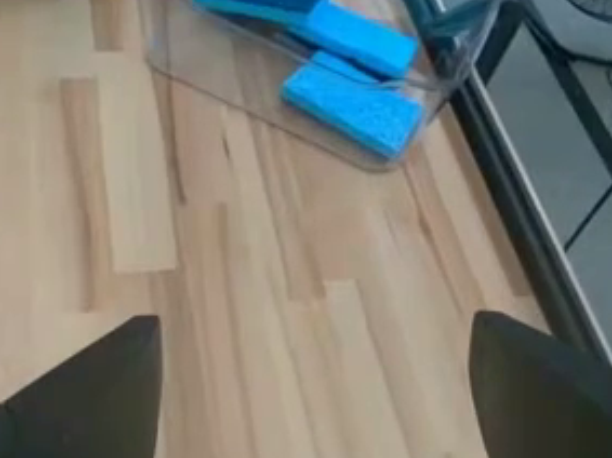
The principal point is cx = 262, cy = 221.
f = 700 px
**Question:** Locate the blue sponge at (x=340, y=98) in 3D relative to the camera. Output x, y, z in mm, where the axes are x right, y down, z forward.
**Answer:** (68, -98, 554)

